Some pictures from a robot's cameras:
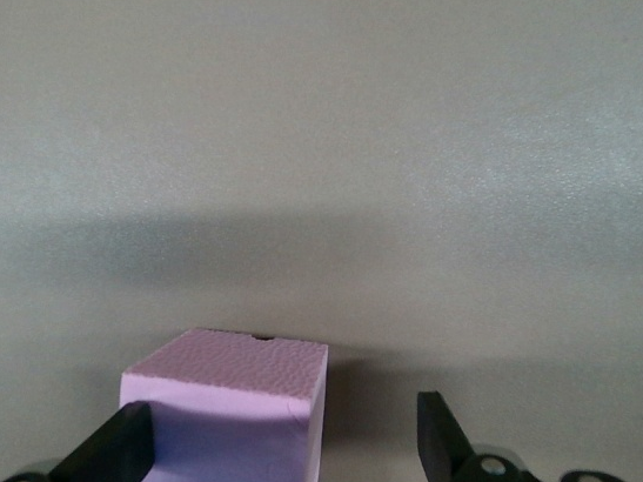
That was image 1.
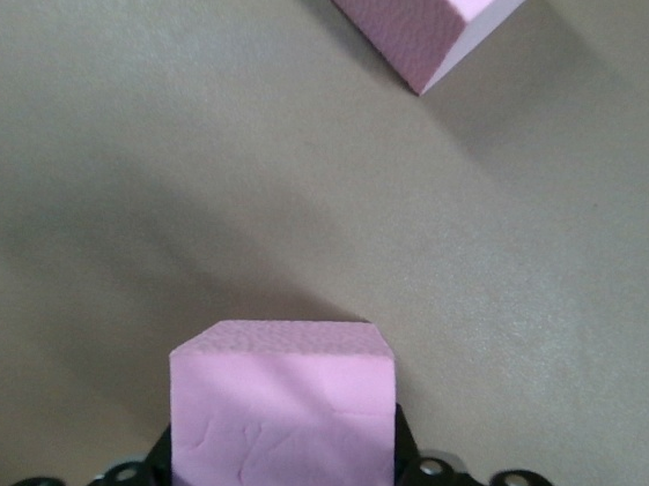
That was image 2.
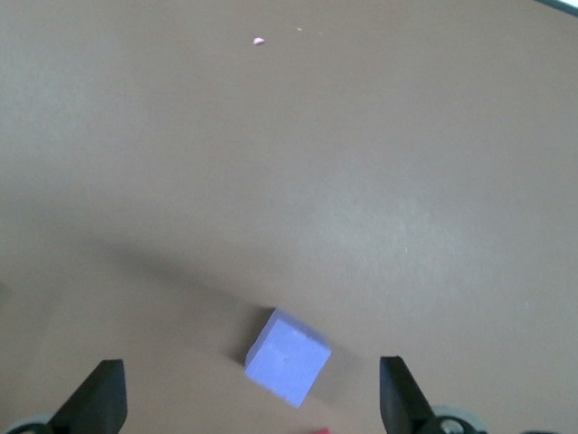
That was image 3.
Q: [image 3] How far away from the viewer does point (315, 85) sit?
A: 45.5 centimetres
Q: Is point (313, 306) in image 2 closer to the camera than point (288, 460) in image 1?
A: no
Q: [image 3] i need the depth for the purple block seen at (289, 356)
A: 38.7 centimetres
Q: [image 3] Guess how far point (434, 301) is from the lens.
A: 44.9 centimetres
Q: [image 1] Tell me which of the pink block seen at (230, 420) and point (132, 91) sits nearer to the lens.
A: the pink block seen at (230, 420)
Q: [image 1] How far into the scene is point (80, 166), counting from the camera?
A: 19.3 centimetres
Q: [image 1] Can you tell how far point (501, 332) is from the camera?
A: 18.0 centimetres
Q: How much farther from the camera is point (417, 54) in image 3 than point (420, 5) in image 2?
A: 32.7 centimetres
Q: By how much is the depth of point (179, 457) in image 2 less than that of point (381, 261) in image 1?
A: 7.1 centimetres
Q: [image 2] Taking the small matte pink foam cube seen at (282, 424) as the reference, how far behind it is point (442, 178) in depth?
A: 6.1 centimetres
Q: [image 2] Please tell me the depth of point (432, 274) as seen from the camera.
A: 17.3 centimetres
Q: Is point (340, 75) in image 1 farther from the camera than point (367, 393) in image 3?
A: no
